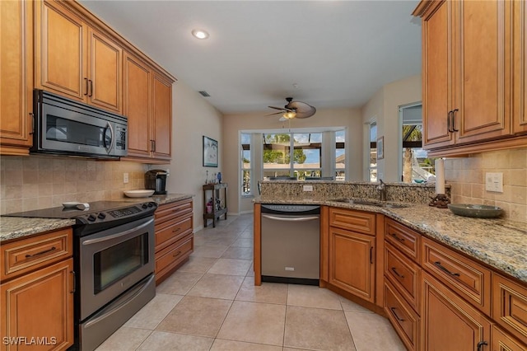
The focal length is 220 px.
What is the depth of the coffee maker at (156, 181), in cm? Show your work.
Edge pixels: (156, 169), (156, 194)
True span: about 32.9 cm
Span in the image = 194 - 169 = 25 px
Depth = focal length * true span / span in the image = 220 * 32.9 / 25 = 289.5 cm
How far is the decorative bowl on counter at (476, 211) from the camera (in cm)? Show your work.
Edge pixels: (448, 209), (504, 211)
True span: about 34.4 cm
Span in the image = sqrt((504 - 448)^2 + (211 - 209)^2) = 56 px
Depth = focal length * true span / span in the image = 220 * 34.4 / 56 = 135.1 cm
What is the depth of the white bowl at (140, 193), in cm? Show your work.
Edge pixels: (123, 194), (154, 193)
True span: about 34.7 cm
Span in the image = sqrt((154 - 123)^2 + (194 - 193)^2) = 31 px
Depth = focal length * true span / span in the image = 220 * 34.7 / 31 = 246.3 cm
